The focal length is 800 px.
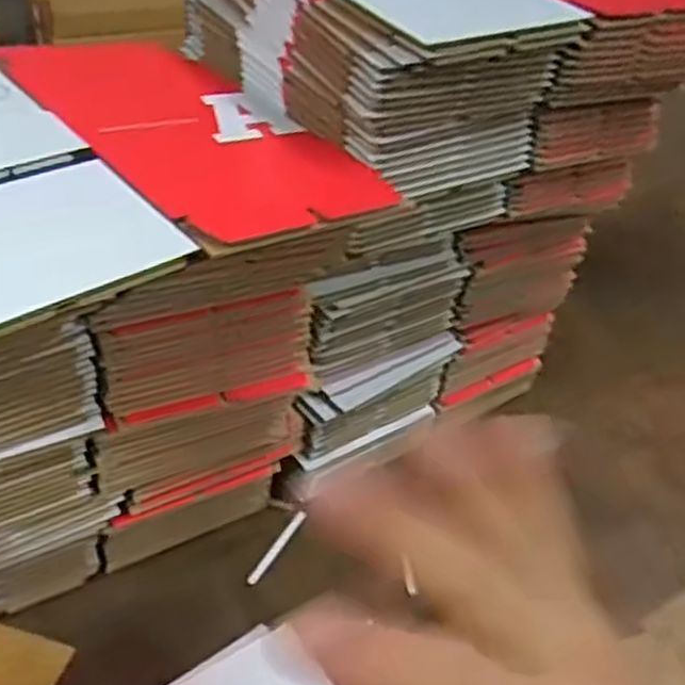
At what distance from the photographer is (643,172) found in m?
1.391

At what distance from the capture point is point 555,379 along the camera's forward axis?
109.1 cm

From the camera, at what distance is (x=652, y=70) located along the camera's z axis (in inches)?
26.73

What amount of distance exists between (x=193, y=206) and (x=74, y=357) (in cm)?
13.2

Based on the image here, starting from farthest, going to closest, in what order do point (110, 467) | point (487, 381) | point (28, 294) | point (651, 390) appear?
point (651, 390)
point (487, 381)
point (110, 467)
point (28, 294)

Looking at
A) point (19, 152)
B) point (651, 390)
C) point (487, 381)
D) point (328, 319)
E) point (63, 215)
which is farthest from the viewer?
point (651, 390)

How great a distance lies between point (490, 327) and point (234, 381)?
0.338 meters

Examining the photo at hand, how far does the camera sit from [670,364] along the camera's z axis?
104.3 cm

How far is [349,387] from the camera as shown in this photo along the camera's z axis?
760mm

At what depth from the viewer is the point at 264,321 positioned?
599 mm

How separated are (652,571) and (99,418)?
55.4cm

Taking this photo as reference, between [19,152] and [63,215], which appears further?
[19,152]

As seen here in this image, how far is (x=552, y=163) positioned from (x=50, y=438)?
1.541 ft

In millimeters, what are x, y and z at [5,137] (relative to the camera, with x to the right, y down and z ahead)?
(-224, -136, 522)

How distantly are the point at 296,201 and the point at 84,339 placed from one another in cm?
16.6

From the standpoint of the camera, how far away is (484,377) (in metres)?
0.881

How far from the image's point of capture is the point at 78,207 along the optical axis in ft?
1.522

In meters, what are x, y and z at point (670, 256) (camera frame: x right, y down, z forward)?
(0.522, -0.138, 1.278)

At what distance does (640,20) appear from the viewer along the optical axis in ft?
2.121

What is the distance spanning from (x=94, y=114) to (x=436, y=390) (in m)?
0.447

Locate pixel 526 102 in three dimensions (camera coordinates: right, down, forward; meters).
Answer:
(0.149, -0.194, 0.644)

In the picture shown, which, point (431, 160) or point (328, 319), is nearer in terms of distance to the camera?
point (431, 160)

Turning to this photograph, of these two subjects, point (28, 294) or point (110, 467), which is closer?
point (28, 294)
